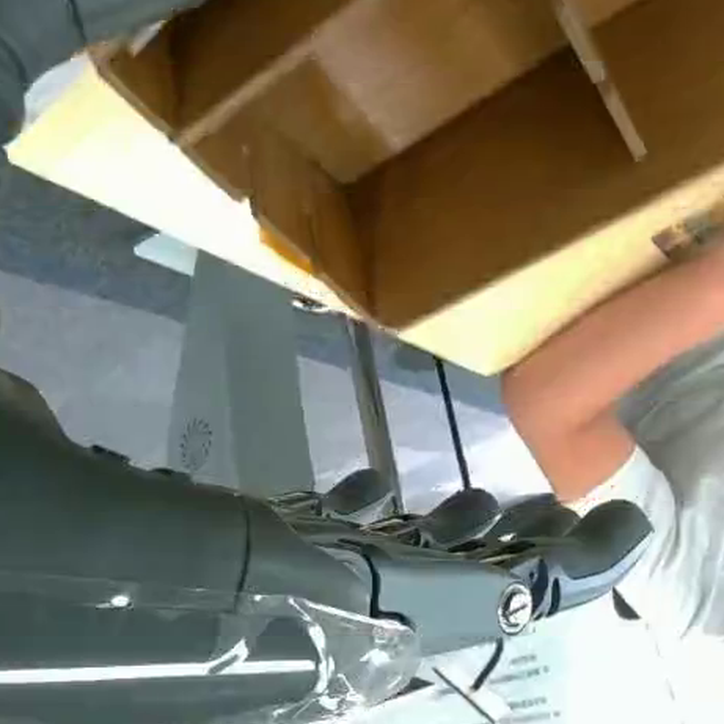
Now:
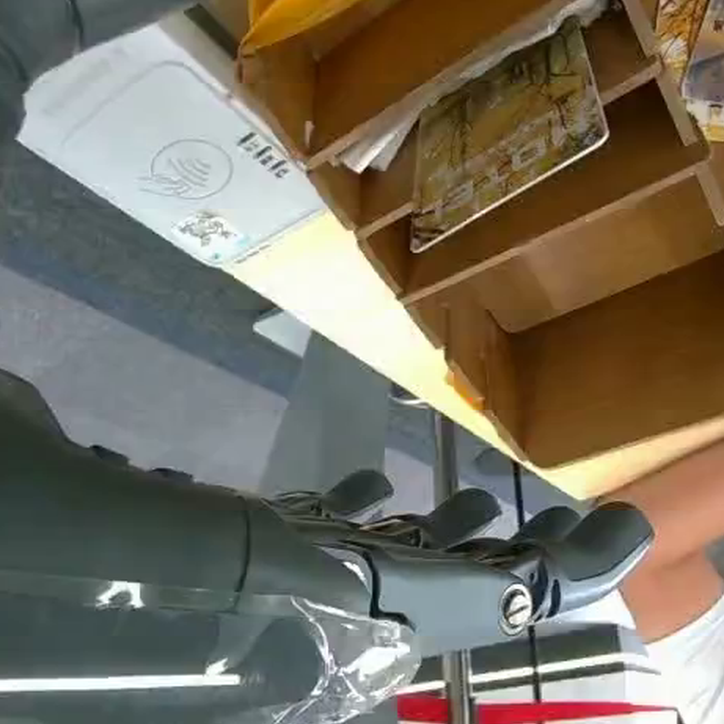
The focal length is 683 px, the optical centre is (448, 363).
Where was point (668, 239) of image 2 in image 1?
[499, 33]
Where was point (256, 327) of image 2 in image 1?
[137, 250]
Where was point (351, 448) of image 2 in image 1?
[260, 366]
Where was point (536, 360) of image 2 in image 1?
[374, 209]
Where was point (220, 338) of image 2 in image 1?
[100, 268]
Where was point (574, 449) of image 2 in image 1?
[427, 302]
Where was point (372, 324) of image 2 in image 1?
[213, 206]
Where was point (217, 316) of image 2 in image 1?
[91, 244]
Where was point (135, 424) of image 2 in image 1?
[27, 373]
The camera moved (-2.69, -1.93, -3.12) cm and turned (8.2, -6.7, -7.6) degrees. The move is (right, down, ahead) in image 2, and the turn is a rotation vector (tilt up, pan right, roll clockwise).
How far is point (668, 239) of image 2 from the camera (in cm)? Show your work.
In image 1: (499, 33)
Lens distortion: small
Corrected for the turn = (499, 33) rotated by (-8.2, 6.7, 7.6) degrees = (611, 156)
Shift in y = 156 − 239 = -83 px
Pixels from centre = 156 − 363 = -207 px
Depth = (focal length × move down − pixels from centre × move ahead) / shift = (683 × (-1.93) − (-207) × (-3.12)) / (-83) = (-1318.19 − 645.84) / (-83) = -1964.03 / (-83) = 23.7 cm
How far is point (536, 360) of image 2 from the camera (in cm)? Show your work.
In image 1: (374, 209)
Lens distortion: small
Corrected for the turn = (374, 209) rotated by (-8.2, 6.7, 7.6) degrees = (469, 307)
Shift in x = 469 − 536 = -67 px
Pixels from centre = 469 − 448 = 21 px
Depth = (focal length × move right − pixels from centre × move ahead) / shift = (683 × (-2.69) − 21 × (-3.12)) / (-67) = (-1837.27 − (-65.52)) / (-67) = -1771.75 / (-67) = 26.4 cm
